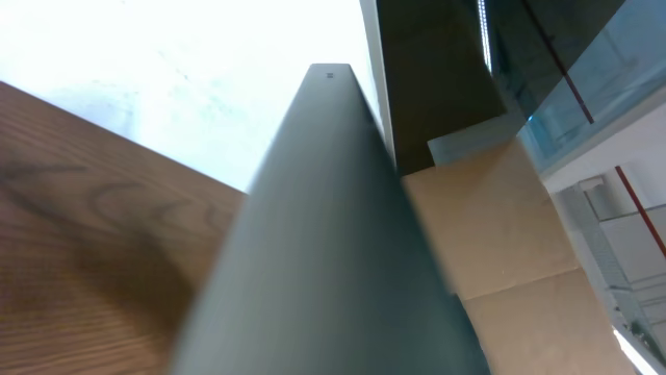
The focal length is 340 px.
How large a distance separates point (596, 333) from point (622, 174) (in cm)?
282.2

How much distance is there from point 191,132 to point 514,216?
0.921 meters

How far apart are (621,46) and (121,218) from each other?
350.0 centimetres

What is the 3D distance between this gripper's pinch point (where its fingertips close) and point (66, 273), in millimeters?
356

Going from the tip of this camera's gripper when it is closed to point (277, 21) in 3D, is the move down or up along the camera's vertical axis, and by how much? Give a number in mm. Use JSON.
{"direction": "up", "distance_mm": 214}

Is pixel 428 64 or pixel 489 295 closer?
pixel 489 295

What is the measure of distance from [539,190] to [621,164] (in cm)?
242.0

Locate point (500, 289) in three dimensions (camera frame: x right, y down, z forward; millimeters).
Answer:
(477, 294, 980)

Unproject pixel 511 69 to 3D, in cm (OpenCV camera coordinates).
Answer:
(191.1, -129.6, 366.3)

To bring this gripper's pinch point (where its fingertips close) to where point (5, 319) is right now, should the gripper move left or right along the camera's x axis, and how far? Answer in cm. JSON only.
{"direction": "left", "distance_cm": 26.3}

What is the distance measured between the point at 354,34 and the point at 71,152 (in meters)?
0.360

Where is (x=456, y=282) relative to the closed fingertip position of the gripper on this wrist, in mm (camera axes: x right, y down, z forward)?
(360, 249, 914)

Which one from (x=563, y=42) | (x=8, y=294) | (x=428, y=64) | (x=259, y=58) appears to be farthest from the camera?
(x=563, y=42)

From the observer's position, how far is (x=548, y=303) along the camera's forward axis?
3.106 feet

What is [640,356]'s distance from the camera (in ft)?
8.491

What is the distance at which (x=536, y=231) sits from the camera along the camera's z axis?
99.2cm

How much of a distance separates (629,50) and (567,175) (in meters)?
1.046

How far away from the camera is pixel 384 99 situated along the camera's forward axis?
0.618 metres

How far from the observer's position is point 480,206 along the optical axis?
3.424 ft

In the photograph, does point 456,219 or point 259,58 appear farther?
point 456,219

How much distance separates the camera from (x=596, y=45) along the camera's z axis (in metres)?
2.796

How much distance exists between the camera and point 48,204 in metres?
0.334

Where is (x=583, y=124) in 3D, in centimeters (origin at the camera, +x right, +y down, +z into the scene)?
(222.0, -57.2, 300.9)

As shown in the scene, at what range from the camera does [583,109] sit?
3.004m

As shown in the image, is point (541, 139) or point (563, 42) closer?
point (563, 42)

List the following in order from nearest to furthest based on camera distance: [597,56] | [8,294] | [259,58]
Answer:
1. [8,294]
2. [259,58]
3. [597,56]

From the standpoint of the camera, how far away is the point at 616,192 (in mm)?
3045
